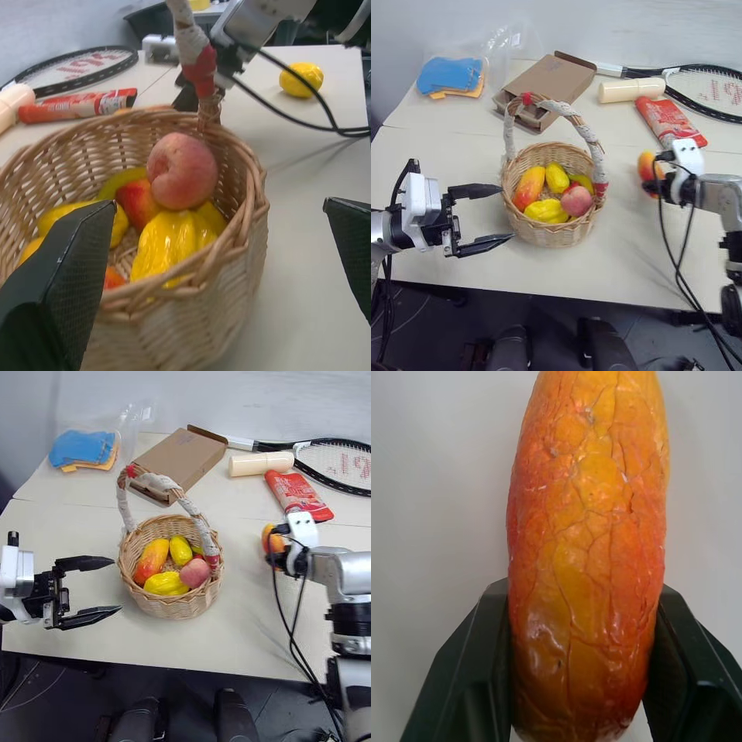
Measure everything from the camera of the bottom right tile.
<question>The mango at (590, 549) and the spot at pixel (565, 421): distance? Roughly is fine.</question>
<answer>roughly 28 millimeters</answer>
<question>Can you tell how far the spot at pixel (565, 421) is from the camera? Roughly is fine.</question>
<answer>roughly 65 millimeters</answer>
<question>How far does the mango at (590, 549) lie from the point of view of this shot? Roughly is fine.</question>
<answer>roughly 59 millimeters</answer>
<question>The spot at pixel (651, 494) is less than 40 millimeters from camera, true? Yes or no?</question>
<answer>no</answer>
